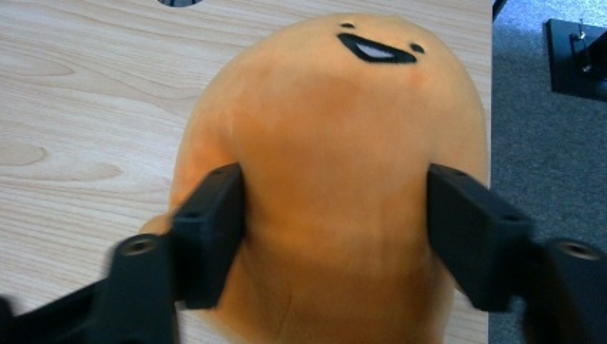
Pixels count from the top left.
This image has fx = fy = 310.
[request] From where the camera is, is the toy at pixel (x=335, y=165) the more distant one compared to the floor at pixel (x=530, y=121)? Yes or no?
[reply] no
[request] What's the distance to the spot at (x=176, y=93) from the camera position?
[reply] 21 cm
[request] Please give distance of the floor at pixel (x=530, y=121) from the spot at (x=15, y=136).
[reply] 113 cm
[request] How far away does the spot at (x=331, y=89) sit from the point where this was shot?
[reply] 10 cm
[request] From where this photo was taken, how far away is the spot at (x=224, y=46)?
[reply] 23 cm
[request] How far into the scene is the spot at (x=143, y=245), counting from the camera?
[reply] 7 cm
